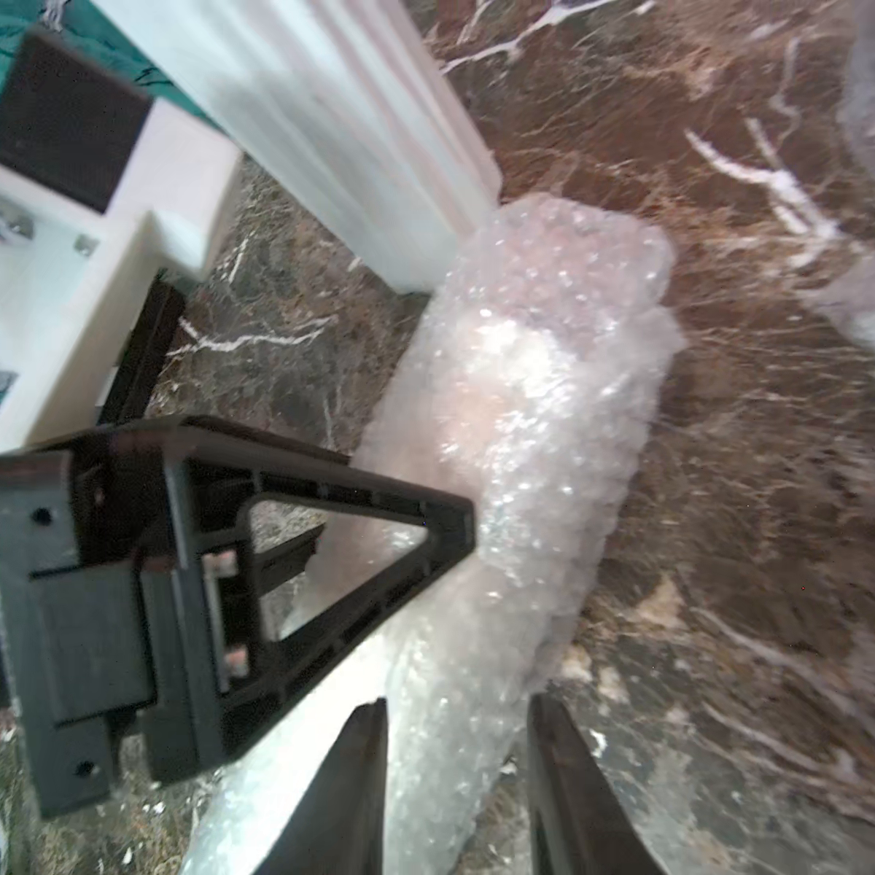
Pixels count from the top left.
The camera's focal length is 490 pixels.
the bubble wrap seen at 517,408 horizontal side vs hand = Right.
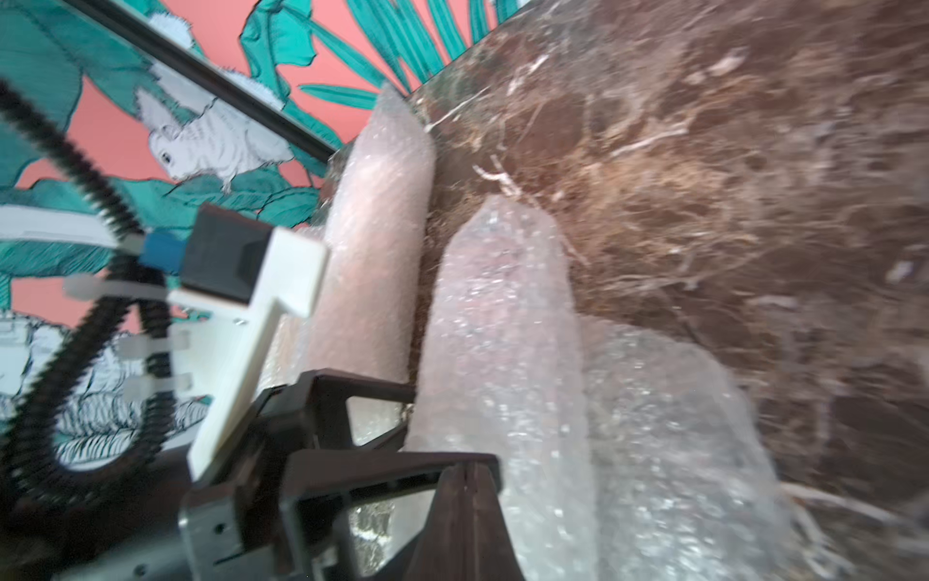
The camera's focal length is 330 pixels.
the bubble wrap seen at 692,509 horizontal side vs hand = Right.
